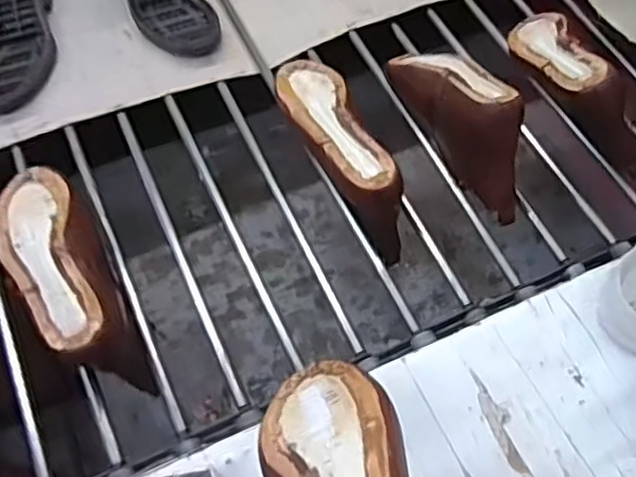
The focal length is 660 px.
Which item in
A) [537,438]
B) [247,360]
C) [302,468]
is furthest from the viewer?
[247,360]

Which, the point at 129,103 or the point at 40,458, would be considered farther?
the point at 129,103

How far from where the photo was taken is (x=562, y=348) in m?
0.573

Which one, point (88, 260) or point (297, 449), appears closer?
point (297, 449)

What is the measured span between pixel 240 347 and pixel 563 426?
44.3 centimetres

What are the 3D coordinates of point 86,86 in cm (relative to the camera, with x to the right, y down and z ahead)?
(-26.5, -18.2, 90.0)

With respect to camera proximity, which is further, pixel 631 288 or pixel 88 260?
pixel 88 260

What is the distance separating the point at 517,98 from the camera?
0.656m

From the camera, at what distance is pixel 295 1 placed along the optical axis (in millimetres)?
946

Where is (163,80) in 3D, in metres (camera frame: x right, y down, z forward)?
(-0.178, -0.193, 0.893)

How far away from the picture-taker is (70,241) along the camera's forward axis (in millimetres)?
705

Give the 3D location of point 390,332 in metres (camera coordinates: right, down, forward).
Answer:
(0.094, 0.119, 0.825)

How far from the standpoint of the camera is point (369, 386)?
1.328ft

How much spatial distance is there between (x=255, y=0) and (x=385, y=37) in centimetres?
19.8

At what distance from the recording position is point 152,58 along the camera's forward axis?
3.007 ft

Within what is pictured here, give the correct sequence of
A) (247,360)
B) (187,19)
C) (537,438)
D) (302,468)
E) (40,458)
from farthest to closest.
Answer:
(187,19), (247,360), (40,458), (537,438), (302,468)

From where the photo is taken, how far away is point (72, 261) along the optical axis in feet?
2.275

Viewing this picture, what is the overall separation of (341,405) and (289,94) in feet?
1.471

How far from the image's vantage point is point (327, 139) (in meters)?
0.724

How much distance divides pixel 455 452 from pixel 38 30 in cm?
74.6

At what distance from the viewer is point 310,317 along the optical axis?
33.59 inches

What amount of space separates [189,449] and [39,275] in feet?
0.715
